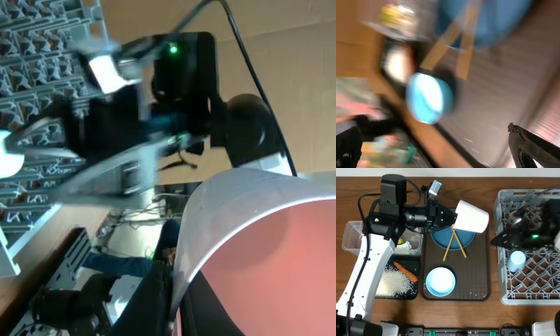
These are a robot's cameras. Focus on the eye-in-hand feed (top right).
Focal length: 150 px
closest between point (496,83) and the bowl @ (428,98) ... point (496,83)
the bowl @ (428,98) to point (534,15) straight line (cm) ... 29.8
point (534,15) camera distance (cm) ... 24.1
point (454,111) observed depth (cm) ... 36.1
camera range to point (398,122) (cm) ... 53.1
